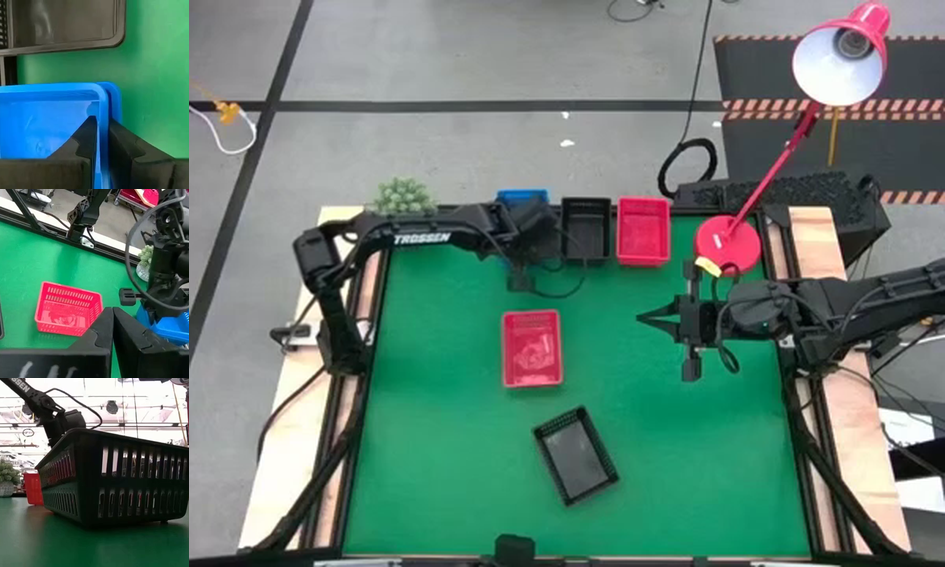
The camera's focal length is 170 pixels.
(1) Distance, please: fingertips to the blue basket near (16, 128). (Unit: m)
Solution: 0.123 metres
